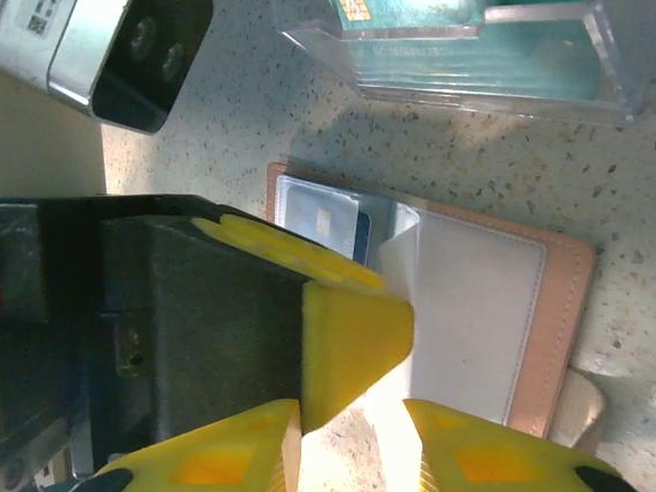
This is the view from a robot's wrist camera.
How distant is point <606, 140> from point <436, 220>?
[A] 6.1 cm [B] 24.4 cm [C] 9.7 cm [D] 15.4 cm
[A]

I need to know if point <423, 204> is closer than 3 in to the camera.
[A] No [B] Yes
[A]

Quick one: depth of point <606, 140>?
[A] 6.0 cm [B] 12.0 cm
[B]

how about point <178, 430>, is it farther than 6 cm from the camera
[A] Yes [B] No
[A]

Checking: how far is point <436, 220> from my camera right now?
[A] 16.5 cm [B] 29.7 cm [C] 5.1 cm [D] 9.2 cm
[A]

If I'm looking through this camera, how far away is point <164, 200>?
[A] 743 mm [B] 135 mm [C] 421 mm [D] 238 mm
[B]

